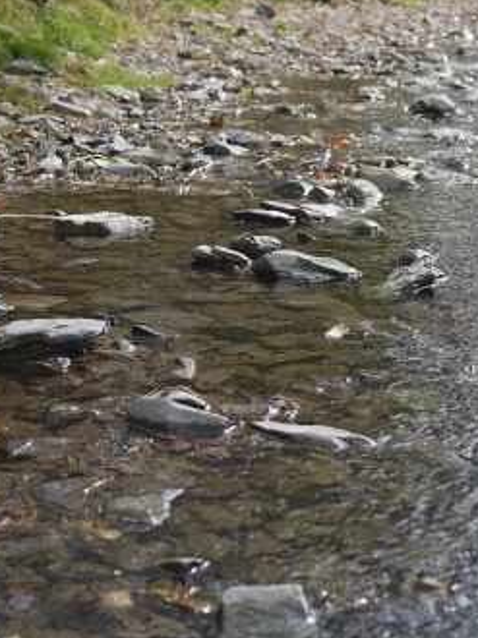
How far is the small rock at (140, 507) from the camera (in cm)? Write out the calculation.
Endpoints: (107, 506), (181, 495)
Physical span ≈ 16.6 cm
Span in pixels = √((181 − 107)² + (506 − 495)²) = 75 px
Focal length ≈ 1370 px
Depth = focal length × physical span ÷ span in pixels = 1370 × 16.6 ÷ 75 = 303.2 cm
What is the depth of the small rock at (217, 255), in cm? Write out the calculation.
Endpoints: (190, 256), (251, 259)
Physical span ≈ 22.3 cm
Span in pixels = √((251 − 190)² + (259 − 256)²) = 61 px
Depth = focal length × physical span ÷ span in pixels = 1370 × 22.3 ÷ 61 = 500.8 cm
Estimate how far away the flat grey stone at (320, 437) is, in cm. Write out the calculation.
Endpoints: (249, 424), (375, 446)
Physical span ≈ 32.1 cm
Span in pixels = √((375 − 249)² + (446 − 424)²) = 128 px
Depth = focal length × physical span ÷ span in pixels = 1370 × 32.1 ÷ 128 = 343.6 cm
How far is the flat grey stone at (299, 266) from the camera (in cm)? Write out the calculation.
Endpoints: (251, 268), (361, 272)
Physical span ≈ 39.5 cm
Span in pixels = √((361 − 251)² + (272 − 268)²) = 110 px
Depth = focal length × physical span ÷ span in pixels = 1370 × 39.5 ÷ 110 = 492.0 cm
